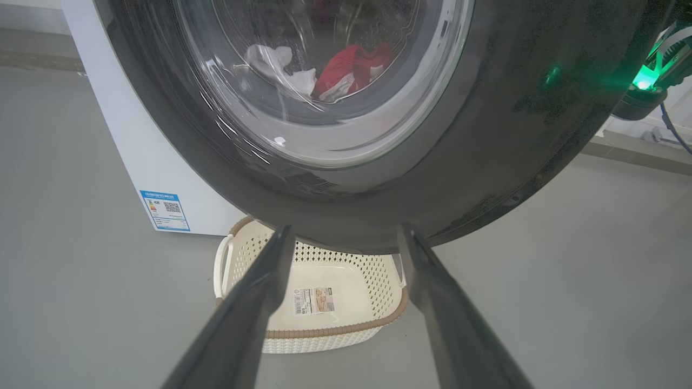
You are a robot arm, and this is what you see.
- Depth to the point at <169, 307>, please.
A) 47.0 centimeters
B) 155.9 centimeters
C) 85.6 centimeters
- A)
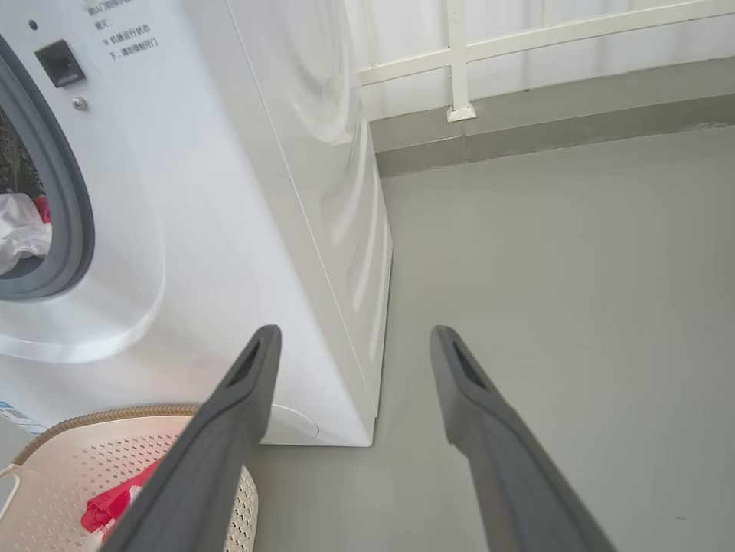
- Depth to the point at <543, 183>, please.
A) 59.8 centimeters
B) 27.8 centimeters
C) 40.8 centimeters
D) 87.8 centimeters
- D)
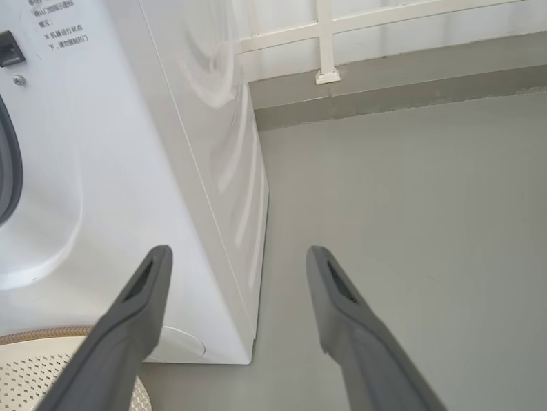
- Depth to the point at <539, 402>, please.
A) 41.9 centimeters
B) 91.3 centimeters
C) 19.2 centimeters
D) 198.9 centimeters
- A)
